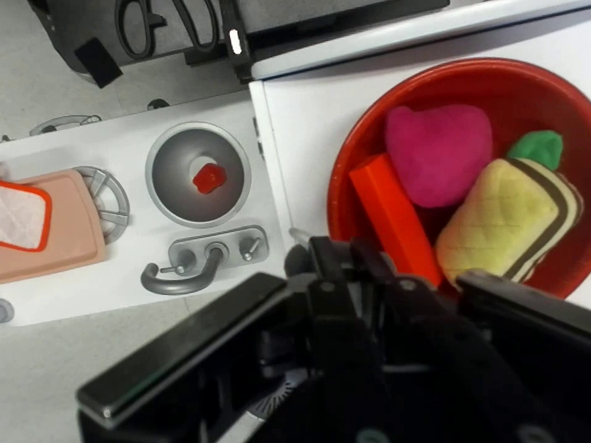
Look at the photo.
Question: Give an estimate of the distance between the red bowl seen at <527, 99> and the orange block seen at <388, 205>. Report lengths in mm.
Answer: My estimate is 97 mm.

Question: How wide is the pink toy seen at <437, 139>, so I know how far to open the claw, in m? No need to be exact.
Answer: 0.06 m

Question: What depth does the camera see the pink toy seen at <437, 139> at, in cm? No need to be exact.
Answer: It's roughly 26 cm from the lens.

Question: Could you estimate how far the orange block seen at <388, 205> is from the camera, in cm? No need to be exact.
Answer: It's 26 cm away.

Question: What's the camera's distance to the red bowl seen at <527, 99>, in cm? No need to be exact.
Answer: The camera is 25 cm from the red bowl seen at <527, 99>.

